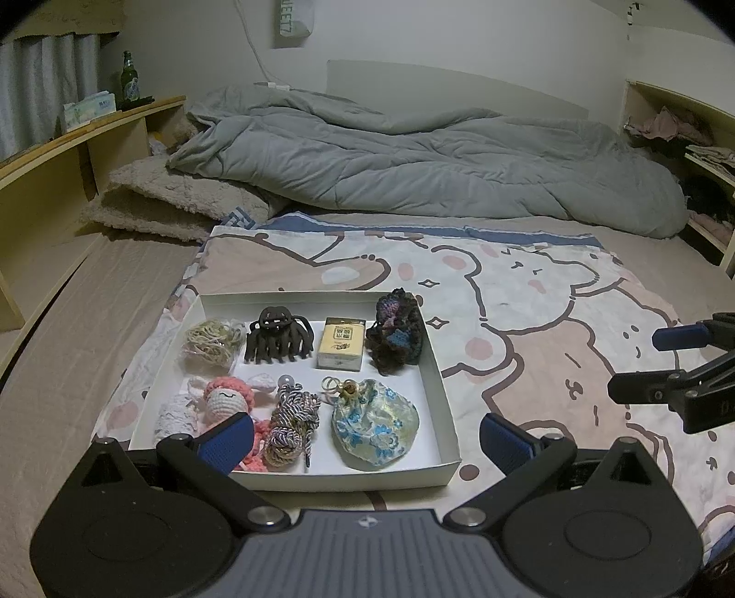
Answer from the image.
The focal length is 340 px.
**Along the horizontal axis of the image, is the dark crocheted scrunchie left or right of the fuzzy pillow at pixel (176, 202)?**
Right

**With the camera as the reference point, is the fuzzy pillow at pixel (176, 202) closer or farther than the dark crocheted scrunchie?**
Farther

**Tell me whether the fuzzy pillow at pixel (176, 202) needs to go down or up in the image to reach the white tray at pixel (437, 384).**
Down

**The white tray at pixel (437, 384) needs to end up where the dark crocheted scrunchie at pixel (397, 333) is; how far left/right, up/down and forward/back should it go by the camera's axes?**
Left 1.6 in, then up 2.2 in, then forward 1.5 in

